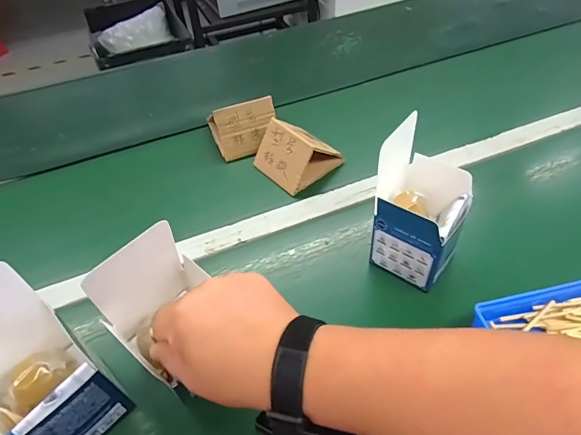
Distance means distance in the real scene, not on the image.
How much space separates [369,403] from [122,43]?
8.103ft

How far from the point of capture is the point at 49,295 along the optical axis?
1.271ft

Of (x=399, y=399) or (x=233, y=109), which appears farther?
(x=233, y=109)

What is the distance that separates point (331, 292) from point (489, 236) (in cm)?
149.0

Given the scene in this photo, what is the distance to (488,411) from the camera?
0.680 feet

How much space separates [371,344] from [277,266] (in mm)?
278

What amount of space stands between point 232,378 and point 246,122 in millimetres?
468

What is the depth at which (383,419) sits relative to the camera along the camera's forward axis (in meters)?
0.231

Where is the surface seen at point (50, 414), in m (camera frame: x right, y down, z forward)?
(-0.197, 0.162, 0.324)

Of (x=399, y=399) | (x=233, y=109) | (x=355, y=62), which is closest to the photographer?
(x=399, y=399)

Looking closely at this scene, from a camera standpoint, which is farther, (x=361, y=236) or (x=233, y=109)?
(x=233, y=109)

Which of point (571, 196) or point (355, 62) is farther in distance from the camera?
point (571, 196)

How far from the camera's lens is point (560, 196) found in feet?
4.599

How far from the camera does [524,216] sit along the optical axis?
61.78 inches

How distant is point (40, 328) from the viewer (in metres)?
0.361

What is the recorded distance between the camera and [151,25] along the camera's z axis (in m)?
2.199

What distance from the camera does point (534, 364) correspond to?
21.0 cm

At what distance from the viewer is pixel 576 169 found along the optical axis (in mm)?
1276

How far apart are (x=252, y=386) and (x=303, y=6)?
6.915 ft

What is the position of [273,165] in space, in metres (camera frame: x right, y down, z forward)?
(-0.027, -0.081, 0.623)

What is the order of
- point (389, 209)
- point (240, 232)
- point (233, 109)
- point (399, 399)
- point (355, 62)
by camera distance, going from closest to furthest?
point (399, 399) → point (389, 209) → point (240, 232) → point (233, 109) → point (355, 62)

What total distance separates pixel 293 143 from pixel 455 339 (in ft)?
1.342

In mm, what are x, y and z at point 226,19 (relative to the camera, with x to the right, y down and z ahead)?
(-320, -987, 1967)
